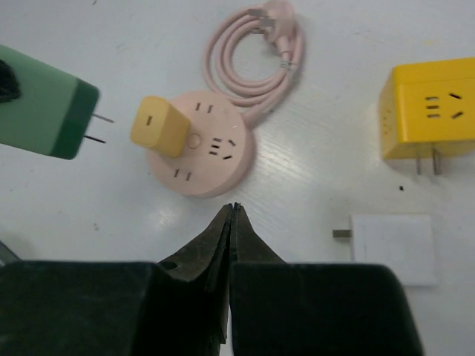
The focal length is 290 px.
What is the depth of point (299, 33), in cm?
27.6
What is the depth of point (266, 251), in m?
0.089
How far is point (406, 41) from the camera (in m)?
0.265
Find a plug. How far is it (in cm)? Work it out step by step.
Location: (47, 104)
Endpoints: (20, 148), (51, 67)
Size in pixels = √((51 - 20)² + (148 - 67)²) = 87 px
True size ≈ 3.9 cm
Depth = focal length · true size / size in pixels = 290 · 3.9 / 87 = 13.0 cm
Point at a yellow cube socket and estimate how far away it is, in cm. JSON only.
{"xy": [160, 127], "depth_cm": 23.2}
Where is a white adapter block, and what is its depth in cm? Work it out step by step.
Location: (396, 241)
Endpoints: (352, 250), (434, 249)
Size in pixels = √((434 - 352)² + (250 - 249)²) = 82 px
True size ≈ 5.7 cm
Depth = focal length · true size / size in pixels = 290 · 5.7 / 82 = 20.2 cm
